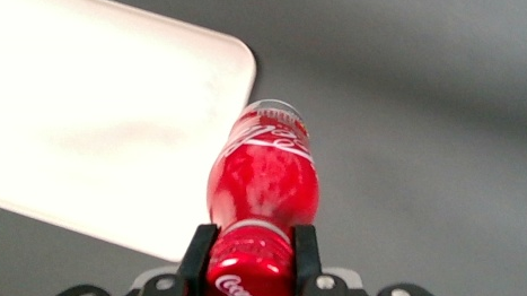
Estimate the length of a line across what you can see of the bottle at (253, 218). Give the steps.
Actual size ≈ 3.9 cm
Edge pixels: (210, 218), (313, 220)
Size in pixels = sqrt((313 - 210)^2 + (220 - 218)^2) = 103 px
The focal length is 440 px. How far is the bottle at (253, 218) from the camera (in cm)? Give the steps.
Distance from the camera = focal length * actual size / size in pixels = 440 * 3.9 / 103 = 16.7 cm
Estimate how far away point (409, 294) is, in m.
0.100
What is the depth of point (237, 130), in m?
0.208
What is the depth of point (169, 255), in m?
0.517
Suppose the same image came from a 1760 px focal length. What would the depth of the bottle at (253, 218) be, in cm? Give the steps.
Distance from the camera = focal length * actual size / size in pixels = 1760 * 3.9 / 103 = 66.6 cm
